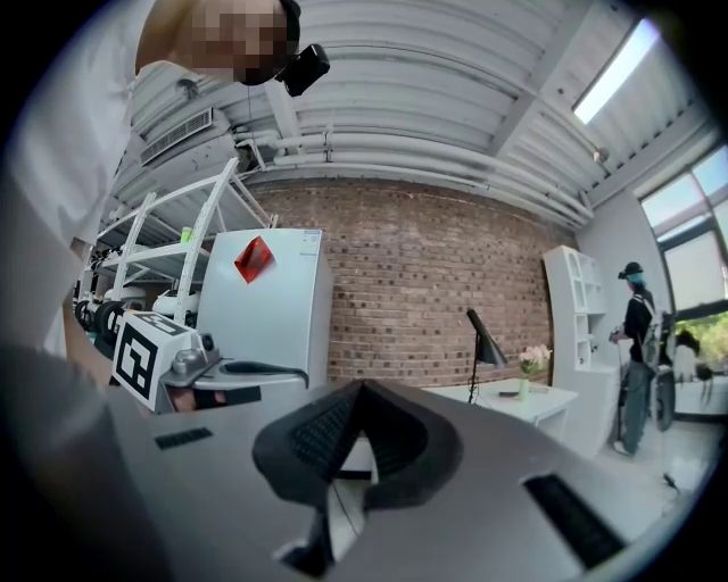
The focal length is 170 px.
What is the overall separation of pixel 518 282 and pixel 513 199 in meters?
1.026

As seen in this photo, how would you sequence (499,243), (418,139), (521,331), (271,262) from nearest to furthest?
(271,262), (418,139), (521,331), (499,243)

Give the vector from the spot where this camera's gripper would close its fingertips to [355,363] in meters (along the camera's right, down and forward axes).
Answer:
(-0.054, 0.433, 1.028)

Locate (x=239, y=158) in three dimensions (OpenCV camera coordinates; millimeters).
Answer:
(-1233, -1327, 1219)

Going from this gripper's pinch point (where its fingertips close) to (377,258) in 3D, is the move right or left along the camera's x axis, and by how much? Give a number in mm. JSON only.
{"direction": "right", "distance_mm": 104}

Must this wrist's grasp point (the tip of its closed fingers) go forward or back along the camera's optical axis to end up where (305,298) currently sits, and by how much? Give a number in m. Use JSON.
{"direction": "forward", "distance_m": 0.485}

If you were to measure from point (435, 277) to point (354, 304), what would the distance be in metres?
0.656

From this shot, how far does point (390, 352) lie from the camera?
1.155 metres

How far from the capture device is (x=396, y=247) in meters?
1.327

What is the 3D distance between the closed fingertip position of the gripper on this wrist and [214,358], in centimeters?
17.3

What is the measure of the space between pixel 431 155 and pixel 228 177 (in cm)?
156.1

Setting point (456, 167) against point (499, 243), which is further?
point (499, 243)

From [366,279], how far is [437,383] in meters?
0.930

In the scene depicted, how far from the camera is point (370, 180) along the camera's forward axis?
148.6cm

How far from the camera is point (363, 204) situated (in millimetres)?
1414

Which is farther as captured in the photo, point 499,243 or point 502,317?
point 499,243

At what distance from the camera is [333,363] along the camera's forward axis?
1130mm

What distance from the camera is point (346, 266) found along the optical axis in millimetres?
1282

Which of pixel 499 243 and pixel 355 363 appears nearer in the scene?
pixel 355 363

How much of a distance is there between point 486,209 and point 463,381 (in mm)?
1664

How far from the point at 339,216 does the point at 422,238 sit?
0.720m

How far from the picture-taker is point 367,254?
130.7cm

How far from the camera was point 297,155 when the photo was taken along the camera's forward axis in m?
1.208

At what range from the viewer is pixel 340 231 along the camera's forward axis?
1.347 metres

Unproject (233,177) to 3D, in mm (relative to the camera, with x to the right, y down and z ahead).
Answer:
(-761, -670, 750)

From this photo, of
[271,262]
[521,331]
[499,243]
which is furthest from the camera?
[499,243]

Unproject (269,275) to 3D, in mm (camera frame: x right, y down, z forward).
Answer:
(-362, -65, 604)
